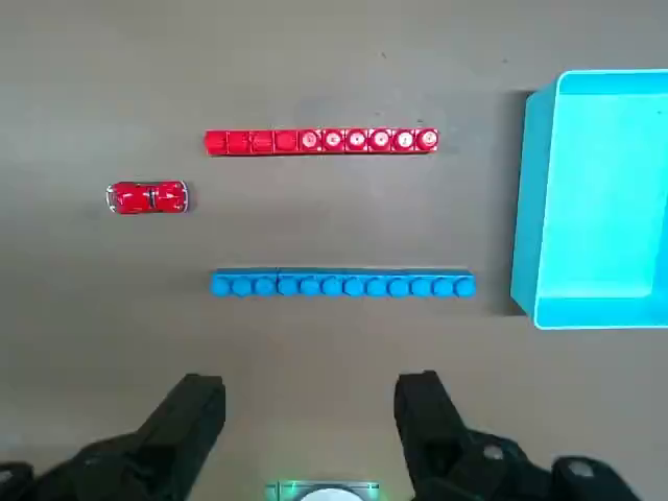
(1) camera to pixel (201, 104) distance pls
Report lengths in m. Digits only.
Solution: 0.565
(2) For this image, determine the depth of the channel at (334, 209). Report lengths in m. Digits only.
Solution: 0.596
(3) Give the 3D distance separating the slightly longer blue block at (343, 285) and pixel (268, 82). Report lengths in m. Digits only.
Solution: 0.301
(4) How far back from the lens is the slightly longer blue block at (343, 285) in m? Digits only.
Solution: 0.571
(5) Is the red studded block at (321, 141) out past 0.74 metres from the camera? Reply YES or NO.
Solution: NO
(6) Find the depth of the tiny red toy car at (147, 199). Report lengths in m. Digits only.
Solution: 0.562
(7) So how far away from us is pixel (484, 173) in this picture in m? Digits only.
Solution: 0.583
